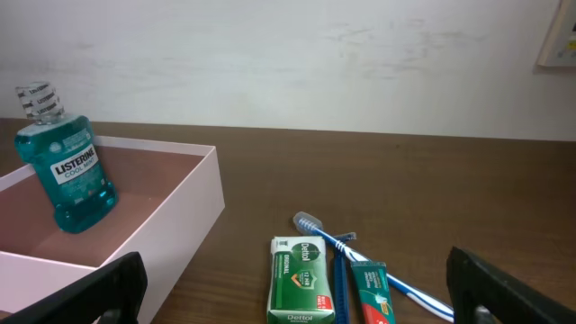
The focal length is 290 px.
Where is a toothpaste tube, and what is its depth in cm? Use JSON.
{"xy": [371, 292], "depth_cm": 25.6}
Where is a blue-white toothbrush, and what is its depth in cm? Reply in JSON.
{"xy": [395, 283], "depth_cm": 27.9}
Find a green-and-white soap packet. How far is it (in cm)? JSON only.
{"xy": [302, 279], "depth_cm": 25.6}
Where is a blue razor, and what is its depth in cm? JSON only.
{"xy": [339, 275], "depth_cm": 27.8}
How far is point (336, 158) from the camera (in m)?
0.516
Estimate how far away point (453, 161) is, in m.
0.504
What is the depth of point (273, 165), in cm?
50.0
